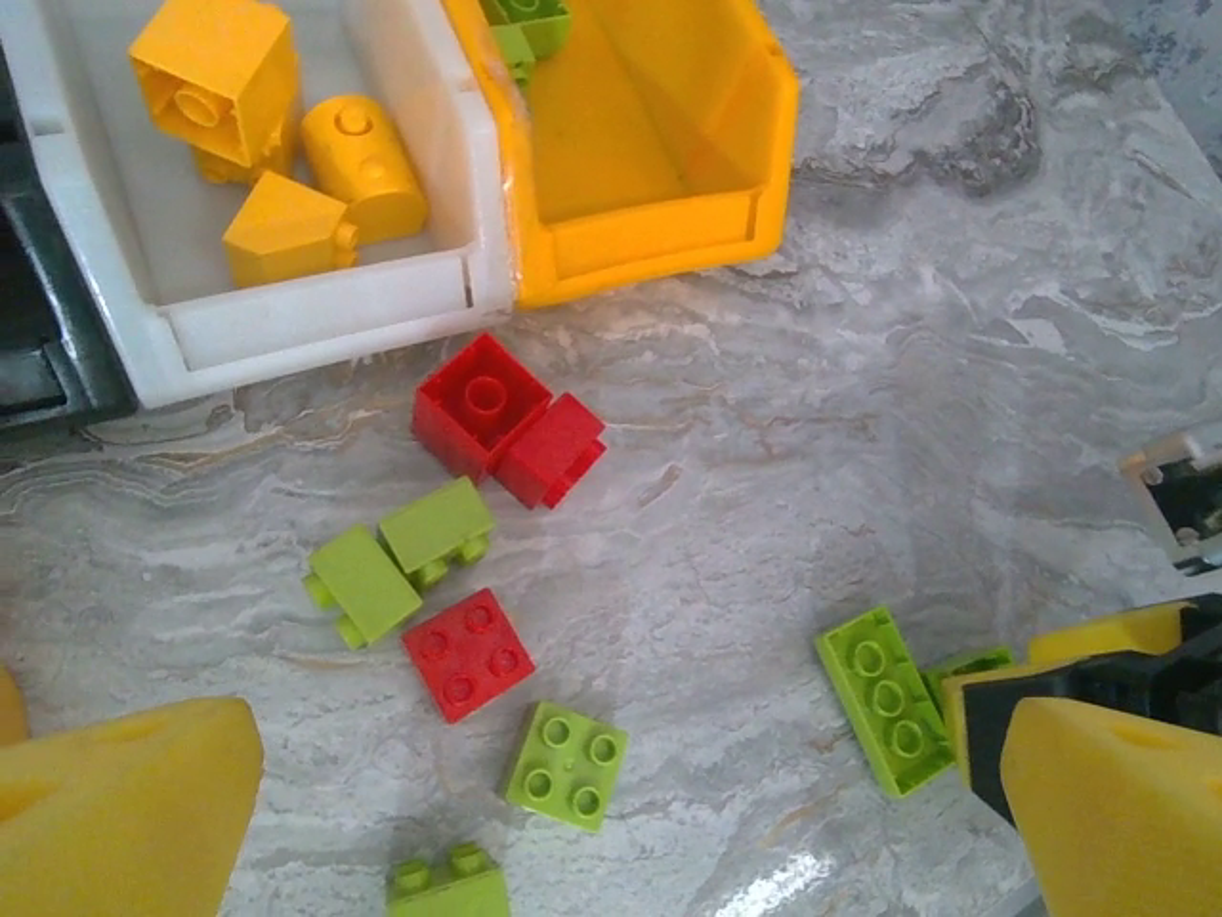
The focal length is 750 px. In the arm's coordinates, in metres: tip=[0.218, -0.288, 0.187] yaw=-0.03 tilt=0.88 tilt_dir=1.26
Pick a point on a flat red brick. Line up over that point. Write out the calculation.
Flat red brick: at (468, 654)
Going straight down, the gripper lands at: (463, 754)
Gap right in the image ≈ -0.004 m
Gap up in the image ≈ 0.029 m
Image right, in the arm's axes = (cos(yaw), sin(yaw)) = (cos(-0.03), sin(-0.03)) = (1.000, -0.030)
Image up, in the arm's axes = (-sin(yaw), cos(yaw)) = (0.030, 1.000)
Move = gap right × image right + gap up × image up = -0.004 × (1.000, -0.030) + 0.029 × (0.030, 1.000) = (-0.003, 0.029) m
Target = tip + move = (0.218, -0.288) + (-0.003, 0.029) = (0.215, -0.259) m
Length of the move = √((-0.003)² + 0.029²) = 0.029 m
Already lined up (within 0.02 m)? 0.029 ≥ 0.02, so no
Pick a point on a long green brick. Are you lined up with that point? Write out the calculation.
Long green brick: at (883, 700)
Going straight down, the gripper lands at: (463, 754)
Gap right in the image ≈ 0.154 m
Gap up in the image ≈ 0.020 m
Image right, in the arm's axes = (cos(yaw), sin(yaw)) = (cos(-0.03), sin(-0.03)) = (1.000, -0.030)
Image up, in the arm's axes = (-sin(yaw), cos(yaw)) = (0.030, 1.000)
Move = gap right × image right + gap up × image up = 0.154 × (1.000, -0.030) + 0.020 × (0.030, 1.000) = (0.155, 0.015) m
Target = tip + move = (0.218, -0.288) + (0.155, 0.015) = (0.373, -0.273) m
Length of the move = √(0.155² + 0.015²) = 0.156 m
Lined up (within 0.02 m)? 0.156 ≥ 0.02, so no
